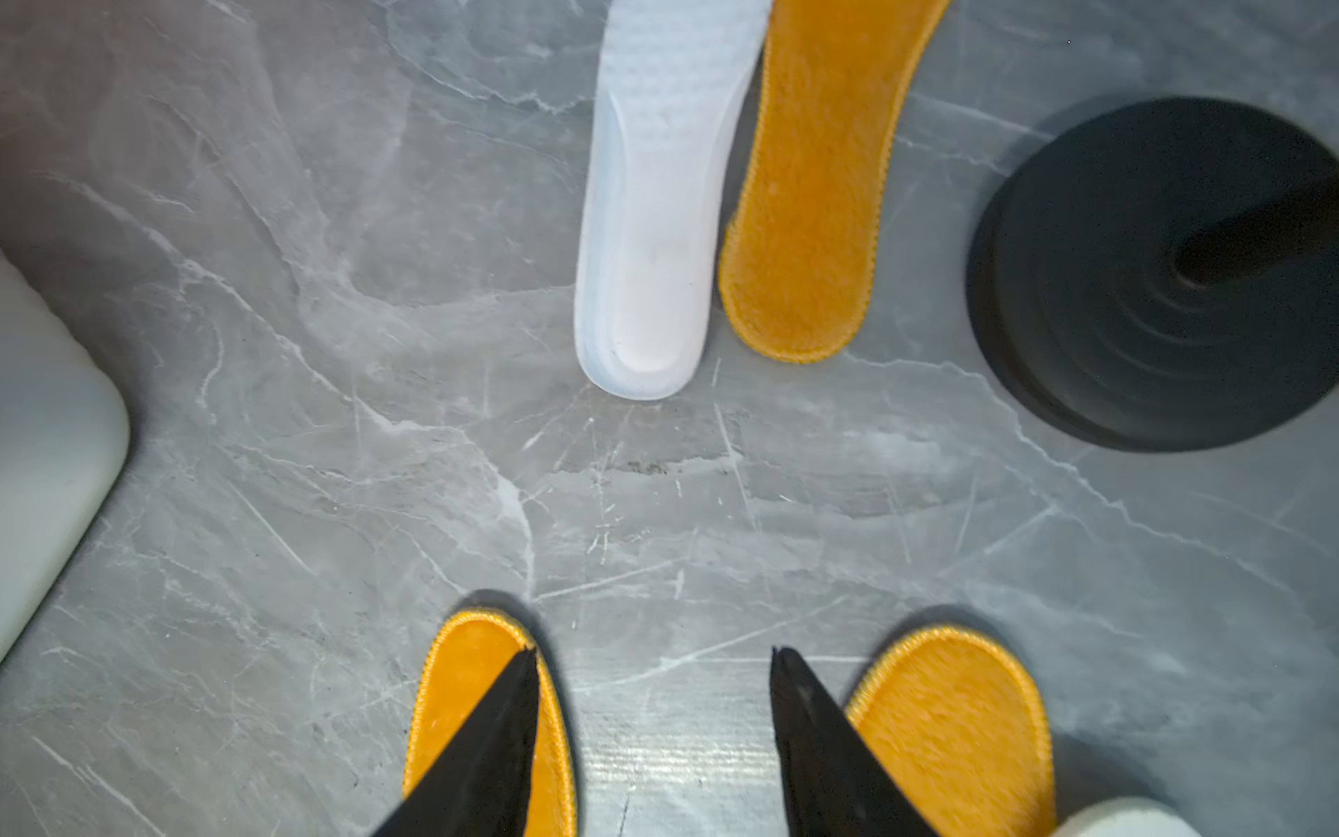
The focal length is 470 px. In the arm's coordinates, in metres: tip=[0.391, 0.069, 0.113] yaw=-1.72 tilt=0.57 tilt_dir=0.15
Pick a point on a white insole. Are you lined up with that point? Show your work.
White insole: pixel (681, 47)
Spot straight below the gripper: (703, 560)
Gap right in the image ≈ -0.009 m
Gap up in the image ≈ 0.206 m
Image right, in the arm's axes = (cos(yaw), sin(yaw)) = (cos(-1.72), sin(-1.72)) = (-0.149, -0.989)
Image up, in the arm's axes = (-sin(yaw), cos(yaw)) = (0.989, -0.149)
Move = gap right × image right + gap up × image up = -0.009 × (-0.149, -0.989) + 0.206 × (0.989, -0.149) = (0.205, -0.022) m
New position = tip + move = (0.391, 0.069) + (0.205, -0.022) = (0.596, 0.047) m
Length of the move = √(0.205² + (-0.022)²) = 0.206 m
Lined up (within 0.02 m)? 0.206 ≥ 0.02, so no
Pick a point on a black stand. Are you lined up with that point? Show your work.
Black stand: pixel (1155, 266)
Spot straight below the gripper: (703, 560)
Gap right in the image ≈ 0.154 m
Gap up in the image ≈ 0.103 m
Image right, in the arm's axes = (cos(yaw), sin(yaw)) = (cos(-1.72), sin(-1.72)) = (-0.149, -0.989)
Image up, in the arm's axes = (-sin(yaw), cos(yaw)) = (0.989, -0.149)
Move = gap right × image right + gap up × image up = 0.154 × (-0.149, -0.989) + 0.103 × (0.989, -0.149) = (0.079, -0.168) m
New position = tip + move = (0.391, 0.069) + (0.079, -0.168) = (0.470, -0.099) m
Length of the move = √(0.079² + (-0.168)²) = 0.186 m
Lined up (within 0.02 m)? 0.186 ≥ 0.02, so no
